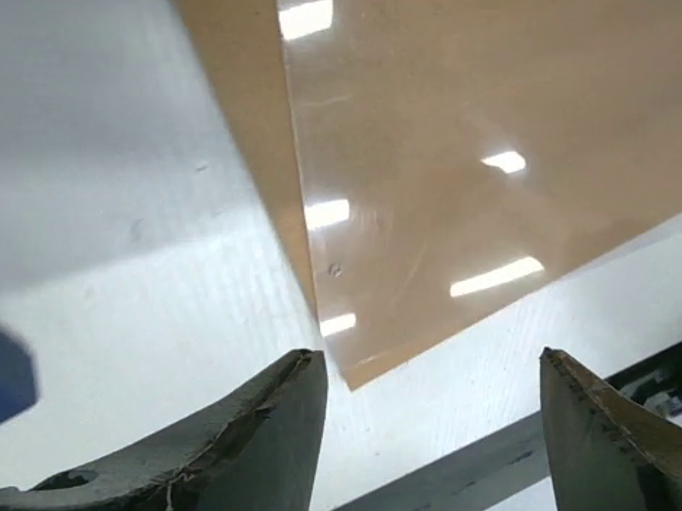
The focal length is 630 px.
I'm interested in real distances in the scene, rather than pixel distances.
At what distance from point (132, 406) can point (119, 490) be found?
0.162m

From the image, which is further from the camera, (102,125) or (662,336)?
(662,336)

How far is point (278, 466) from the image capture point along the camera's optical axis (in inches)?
4.18

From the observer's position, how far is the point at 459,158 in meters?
0.206

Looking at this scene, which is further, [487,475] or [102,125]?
[487,475]

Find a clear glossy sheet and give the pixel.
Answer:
[568,93]

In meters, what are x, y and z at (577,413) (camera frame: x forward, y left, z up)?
(0.102, -0.041, -0.028)

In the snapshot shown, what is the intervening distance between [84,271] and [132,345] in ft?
0.114

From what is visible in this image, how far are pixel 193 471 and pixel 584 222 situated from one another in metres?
0.224

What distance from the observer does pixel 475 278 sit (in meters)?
0.254

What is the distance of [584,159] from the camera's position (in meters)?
0.232

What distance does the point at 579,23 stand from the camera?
18.9cm

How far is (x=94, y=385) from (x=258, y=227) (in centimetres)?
7.5

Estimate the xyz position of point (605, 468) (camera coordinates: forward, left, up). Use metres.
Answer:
(0.084, -0.038, -0.031)

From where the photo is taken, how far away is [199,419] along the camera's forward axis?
100 millimetres

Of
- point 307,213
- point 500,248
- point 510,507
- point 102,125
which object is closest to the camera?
point 102,125

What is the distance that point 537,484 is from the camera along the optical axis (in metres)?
0.485

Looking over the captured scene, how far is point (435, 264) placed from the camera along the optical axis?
0.778 feet
